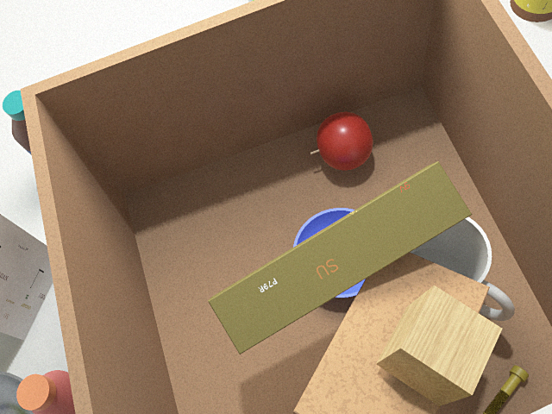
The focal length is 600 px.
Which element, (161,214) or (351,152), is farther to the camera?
(161,214)

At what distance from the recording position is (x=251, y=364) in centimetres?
61.3

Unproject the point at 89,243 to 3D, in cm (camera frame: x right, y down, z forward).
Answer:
(-16.4, 3.2, 51.6)

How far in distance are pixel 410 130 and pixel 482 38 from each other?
7.58 inches

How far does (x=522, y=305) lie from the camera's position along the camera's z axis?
0.60 m

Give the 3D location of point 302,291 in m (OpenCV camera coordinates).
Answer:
(0.020, 0.066, 0.467)

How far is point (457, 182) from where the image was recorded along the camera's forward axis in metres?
0.66

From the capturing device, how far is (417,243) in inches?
18.41

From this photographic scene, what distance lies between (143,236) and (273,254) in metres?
0.15

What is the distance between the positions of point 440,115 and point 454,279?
0.863 feet

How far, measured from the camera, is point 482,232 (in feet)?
1.73

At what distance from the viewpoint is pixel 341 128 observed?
633mm

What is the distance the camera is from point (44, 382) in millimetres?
507

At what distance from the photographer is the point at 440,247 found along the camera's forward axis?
0.62 m

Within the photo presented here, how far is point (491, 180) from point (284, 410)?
30.7 cm

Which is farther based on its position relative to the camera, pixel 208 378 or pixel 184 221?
pixel 184 221
